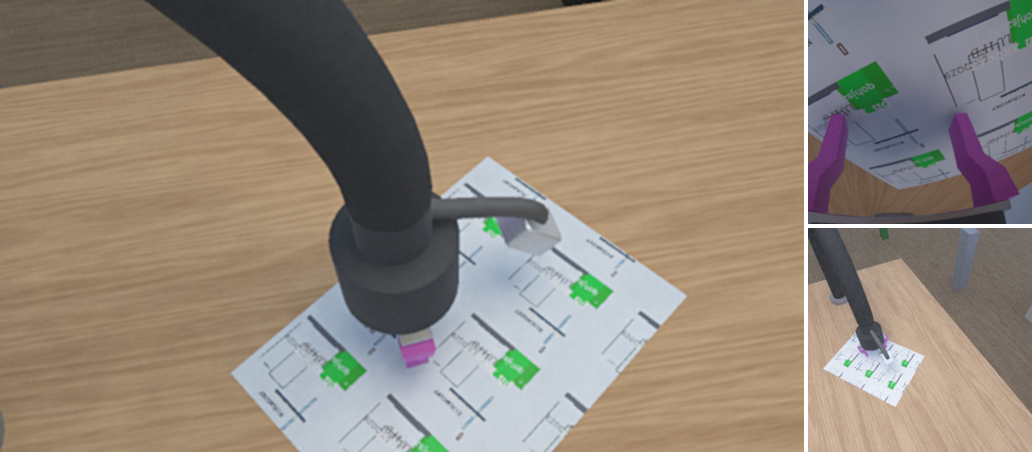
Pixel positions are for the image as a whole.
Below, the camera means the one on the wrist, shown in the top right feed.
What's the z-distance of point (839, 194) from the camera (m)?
0.231 m
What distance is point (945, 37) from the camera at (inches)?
3.0 in
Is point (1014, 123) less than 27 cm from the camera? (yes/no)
yes
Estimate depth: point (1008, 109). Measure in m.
0.121 m
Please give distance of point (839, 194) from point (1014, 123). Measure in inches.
9.4 in
